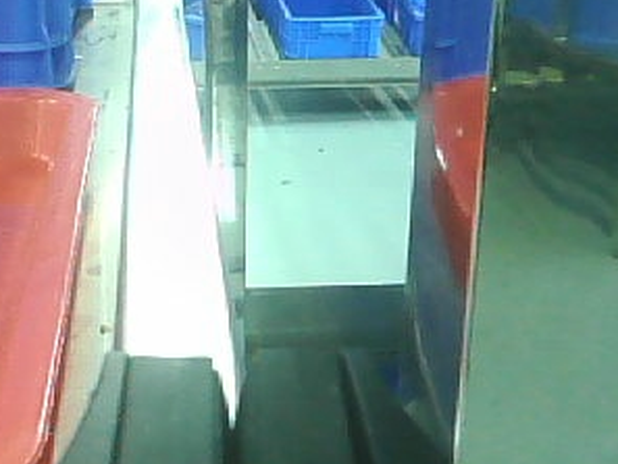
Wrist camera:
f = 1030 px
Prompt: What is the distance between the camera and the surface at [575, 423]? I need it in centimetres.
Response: 20.4 cm

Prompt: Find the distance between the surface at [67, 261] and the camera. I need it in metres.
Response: 0.311 m

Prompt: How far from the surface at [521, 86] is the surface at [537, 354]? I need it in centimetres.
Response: 5.2 cm

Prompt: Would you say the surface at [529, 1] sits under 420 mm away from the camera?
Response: yes

